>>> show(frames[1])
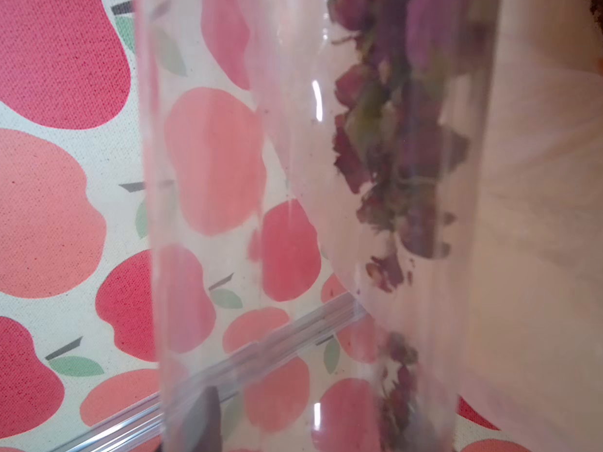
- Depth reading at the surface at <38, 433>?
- 458 millimeters
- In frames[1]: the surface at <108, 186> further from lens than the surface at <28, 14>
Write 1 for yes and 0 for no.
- 1
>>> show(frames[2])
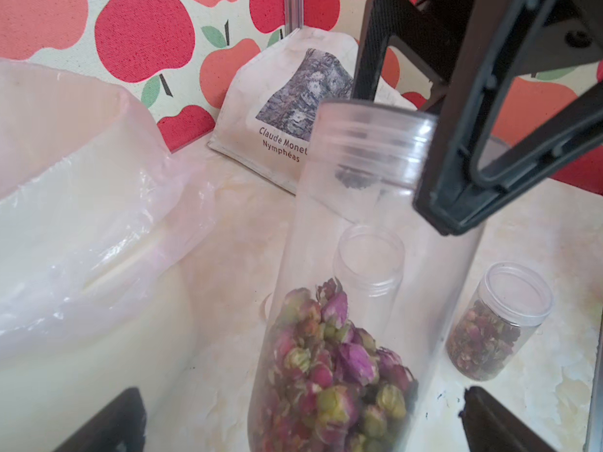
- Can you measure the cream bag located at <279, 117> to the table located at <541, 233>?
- 445 millimeters
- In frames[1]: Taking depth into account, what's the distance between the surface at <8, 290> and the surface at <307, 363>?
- 394 millimeters
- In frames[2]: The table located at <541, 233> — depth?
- 484 millimeters
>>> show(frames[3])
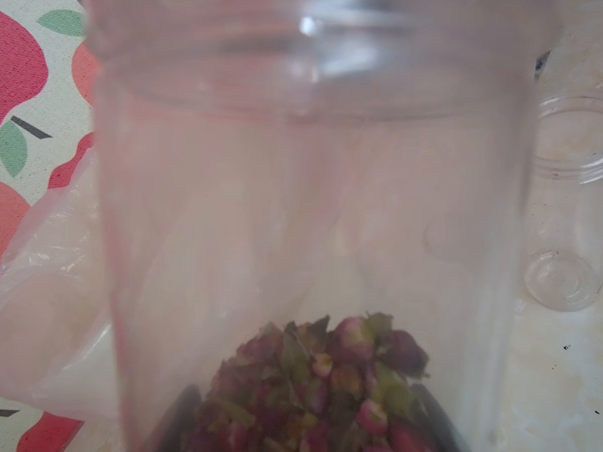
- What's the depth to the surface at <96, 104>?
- 379 millimeters
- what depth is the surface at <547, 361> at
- 266 millimeters
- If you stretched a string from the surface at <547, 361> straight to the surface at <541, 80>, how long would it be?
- 330 millimeters
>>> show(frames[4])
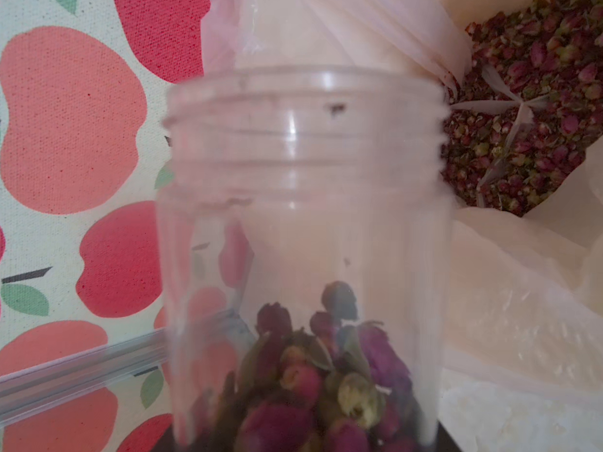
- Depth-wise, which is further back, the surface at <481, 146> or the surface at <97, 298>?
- The surface at <97, 298>
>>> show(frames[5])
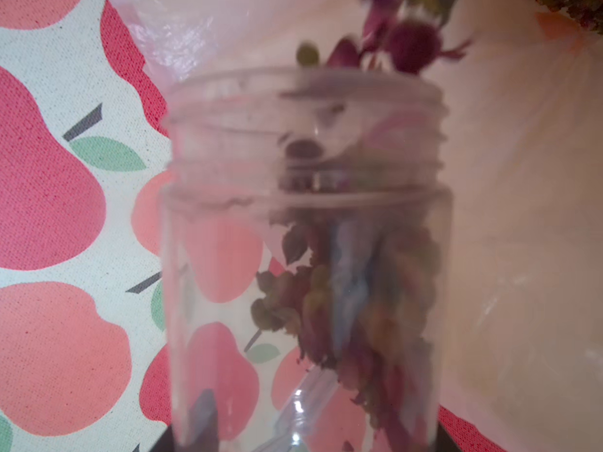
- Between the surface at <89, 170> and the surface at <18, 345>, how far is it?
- 181 millimeters
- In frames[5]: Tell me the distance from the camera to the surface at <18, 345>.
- 335 millimeters
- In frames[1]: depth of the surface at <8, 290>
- 371 millimeters
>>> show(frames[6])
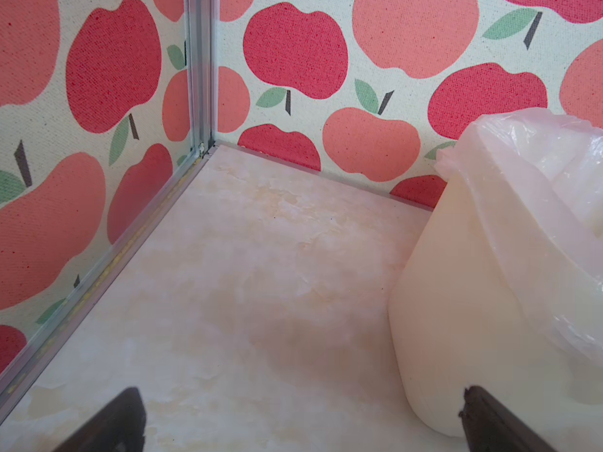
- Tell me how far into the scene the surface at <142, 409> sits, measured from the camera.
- 97 millimeters
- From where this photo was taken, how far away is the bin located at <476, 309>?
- 263 millimeters
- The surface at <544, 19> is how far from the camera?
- 455 millimeters
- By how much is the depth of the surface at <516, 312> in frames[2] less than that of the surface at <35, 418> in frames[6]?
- 46 millimeters
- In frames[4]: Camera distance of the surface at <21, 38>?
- 292 millimeters
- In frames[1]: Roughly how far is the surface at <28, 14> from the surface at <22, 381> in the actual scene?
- 398 millimeters
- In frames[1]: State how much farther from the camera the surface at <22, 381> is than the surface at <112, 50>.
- 99 millimeters
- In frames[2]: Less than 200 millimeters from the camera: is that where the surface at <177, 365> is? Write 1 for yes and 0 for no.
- 0
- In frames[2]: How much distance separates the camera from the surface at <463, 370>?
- 346 millimeters
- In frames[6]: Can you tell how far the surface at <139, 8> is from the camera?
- 418 millimeters
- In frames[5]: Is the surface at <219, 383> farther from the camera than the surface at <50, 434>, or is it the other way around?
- The surface at <50, 434>
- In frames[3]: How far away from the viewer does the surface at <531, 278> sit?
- 298 millimeters
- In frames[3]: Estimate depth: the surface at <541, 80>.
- 409 millimeters
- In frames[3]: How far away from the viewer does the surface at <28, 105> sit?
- 443 millimeters
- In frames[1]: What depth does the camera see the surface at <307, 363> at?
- 158 millimeters
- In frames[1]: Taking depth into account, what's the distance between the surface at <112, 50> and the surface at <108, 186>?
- 136 millimeters
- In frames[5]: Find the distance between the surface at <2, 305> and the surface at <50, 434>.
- 155 millimeters
